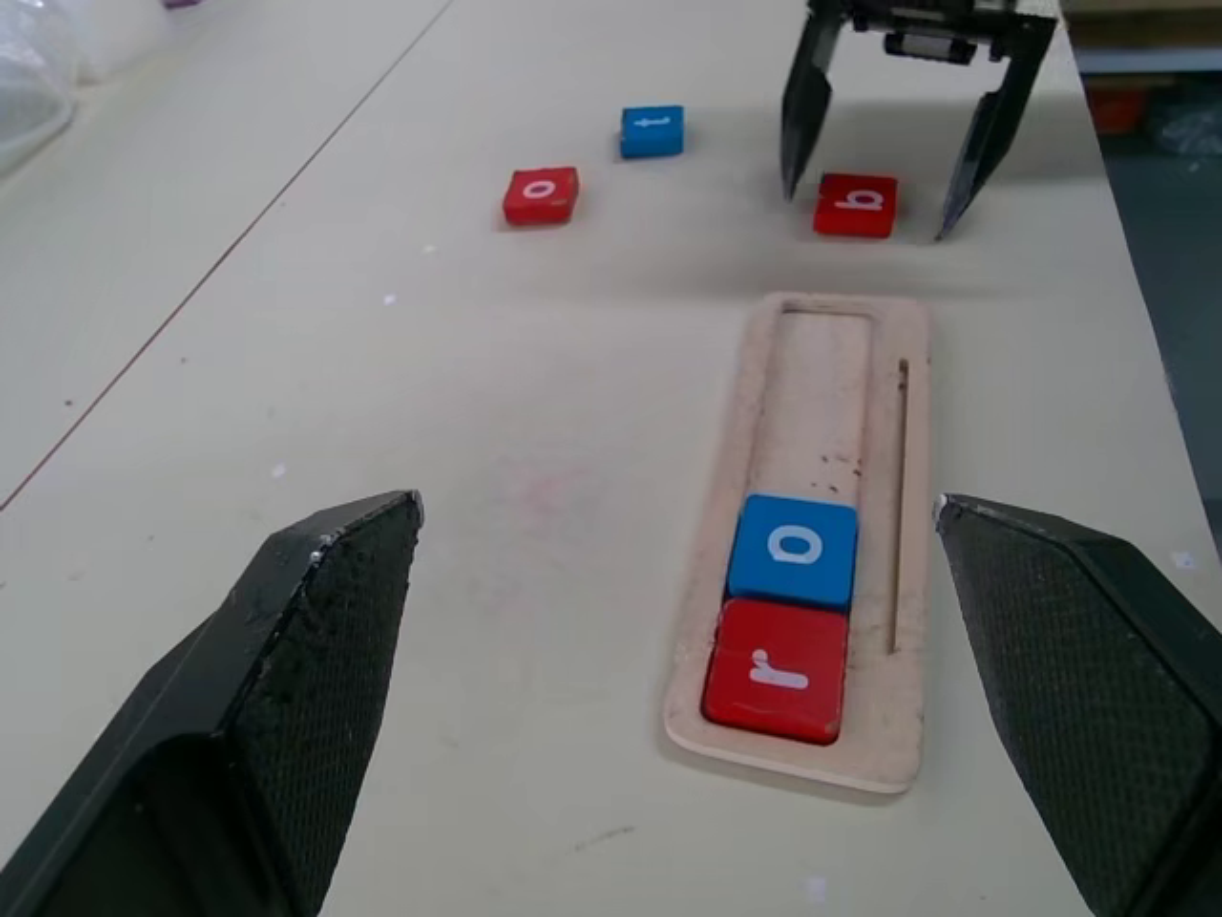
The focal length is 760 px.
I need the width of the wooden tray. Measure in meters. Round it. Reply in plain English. The span of the wooden tray from edge to edge is 0.06 m.
